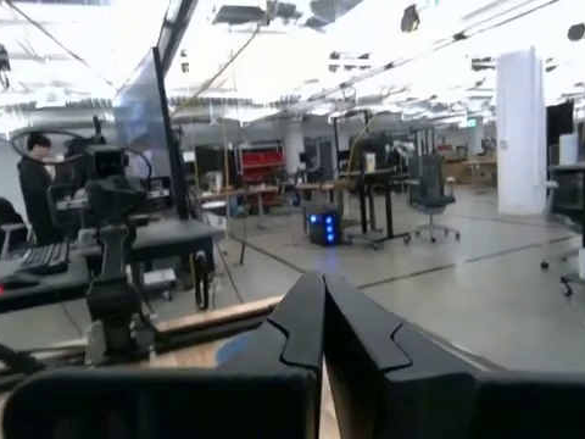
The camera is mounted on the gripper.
point (570,143) vs point (566,81) nearer camera = point (570,143)
point (477,238) vs point (441,307) nearer camera = point (441,307)
point (76,81) observed depth = 5.14 meters
